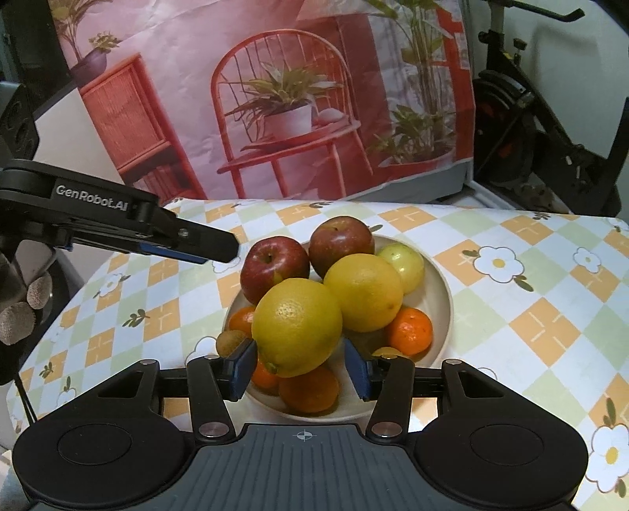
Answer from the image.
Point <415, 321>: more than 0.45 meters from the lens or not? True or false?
false
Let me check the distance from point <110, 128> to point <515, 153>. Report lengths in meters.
roughly 1.389 meters
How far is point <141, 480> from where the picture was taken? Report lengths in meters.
roughly 0.037 meters
